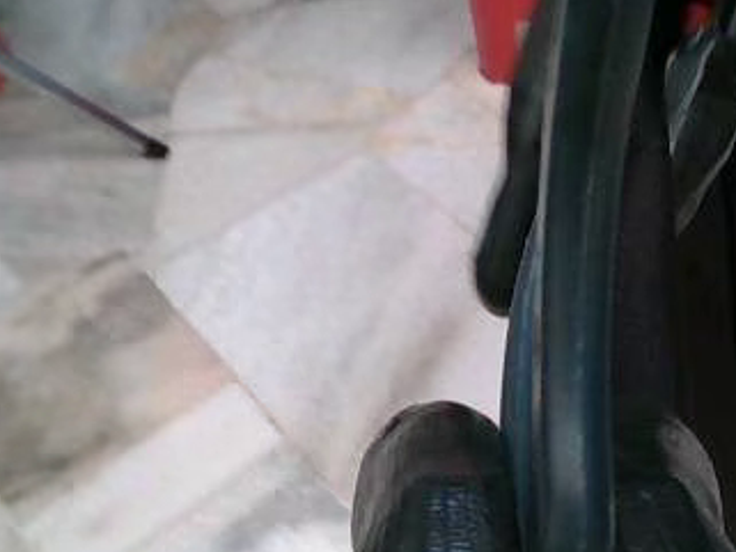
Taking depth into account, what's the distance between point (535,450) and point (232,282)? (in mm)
Roughly 1107 millimetres
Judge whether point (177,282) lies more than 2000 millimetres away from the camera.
No
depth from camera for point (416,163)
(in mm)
Roughly 1169 millimetres
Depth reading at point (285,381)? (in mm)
Roughly 1056 millimetres
